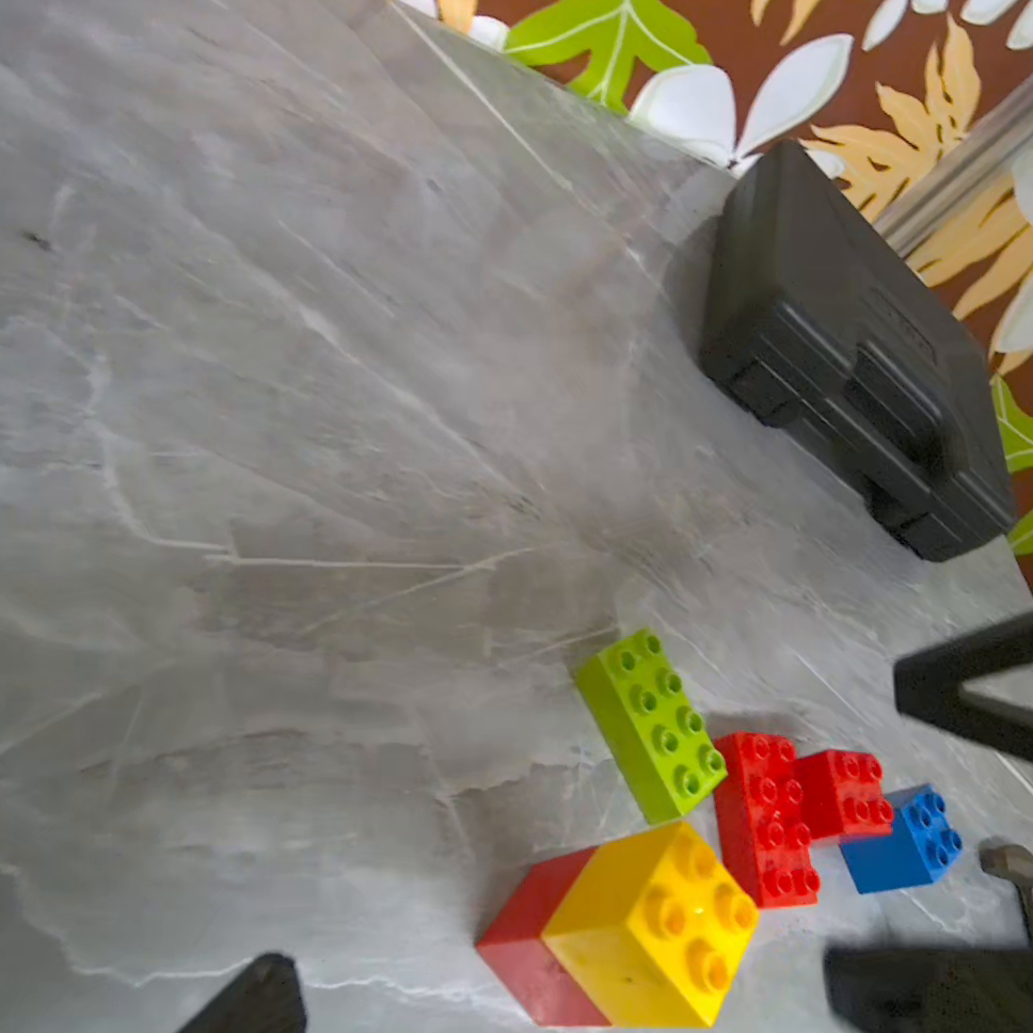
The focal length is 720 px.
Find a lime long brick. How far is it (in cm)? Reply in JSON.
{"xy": [672, 768], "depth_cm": 26.7}
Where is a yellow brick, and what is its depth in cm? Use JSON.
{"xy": [652, 924], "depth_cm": 16.5}
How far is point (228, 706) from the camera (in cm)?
20.0
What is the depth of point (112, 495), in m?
0.203
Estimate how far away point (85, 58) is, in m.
0.250
